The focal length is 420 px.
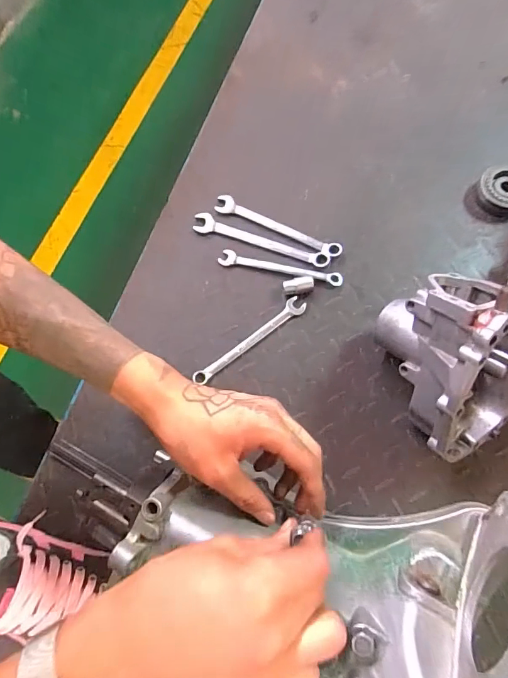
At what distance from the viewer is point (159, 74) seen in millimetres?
1798

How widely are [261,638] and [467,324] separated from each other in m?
0.308

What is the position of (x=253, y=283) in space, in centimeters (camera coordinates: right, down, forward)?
(0.0, -7.6, 57.5)

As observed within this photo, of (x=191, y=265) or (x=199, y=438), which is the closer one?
(x=199, y=438)

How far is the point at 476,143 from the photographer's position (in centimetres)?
65.8

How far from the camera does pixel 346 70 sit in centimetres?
68.5

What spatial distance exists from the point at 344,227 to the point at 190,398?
40.1cm

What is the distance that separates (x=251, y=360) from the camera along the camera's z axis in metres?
0.539

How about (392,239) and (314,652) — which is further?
(392,239)

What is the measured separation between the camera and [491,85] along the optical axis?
2.234ft

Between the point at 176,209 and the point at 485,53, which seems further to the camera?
the point at 485,53

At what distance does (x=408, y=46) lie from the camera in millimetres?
696

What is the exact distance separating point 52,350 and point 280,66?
65.9cm

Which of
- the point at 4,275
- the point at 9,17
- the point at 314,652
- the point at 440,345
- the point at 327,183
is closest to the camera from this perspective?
the point at 314,652

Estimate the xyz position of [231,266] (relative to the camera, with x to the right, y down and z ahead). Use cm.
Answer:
(-3.1, -10.0, 58.2)

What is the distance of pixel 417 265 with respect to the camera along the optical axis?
1.890 ft

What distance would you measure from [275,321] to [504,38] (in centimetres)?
62.7

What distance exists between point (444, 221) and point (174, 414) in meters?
0.495

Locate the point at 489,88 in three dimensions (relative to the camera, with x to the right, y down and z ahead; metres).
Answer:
(0.379, -0.404, 0.679)

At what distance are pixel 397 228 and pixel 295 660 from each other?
531mm

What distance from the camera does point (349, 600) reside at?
289mm

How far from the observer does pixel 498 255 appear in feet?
1.866

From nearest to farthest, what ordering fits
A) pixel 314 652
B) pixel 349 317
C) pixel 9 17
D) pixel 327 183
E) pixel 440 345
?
pixel 314 652, pixel 440 345, pixel 349 317, pixel 327 183, pixel 9 17
